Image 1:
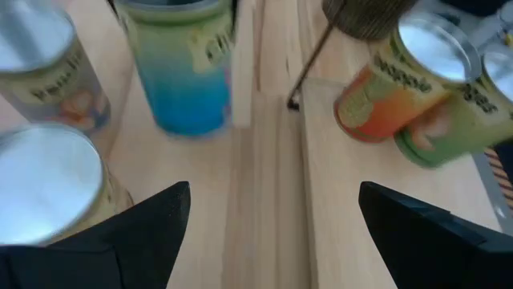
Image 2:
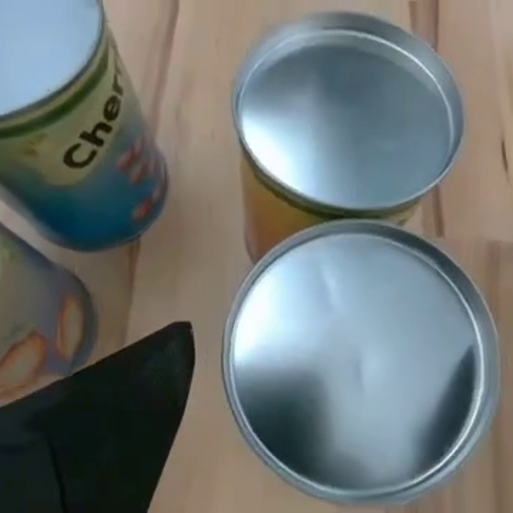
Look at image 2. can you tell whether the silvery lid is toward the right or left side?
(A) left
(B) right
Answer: B
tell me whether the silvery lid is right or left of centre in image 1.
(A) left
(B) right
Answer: B
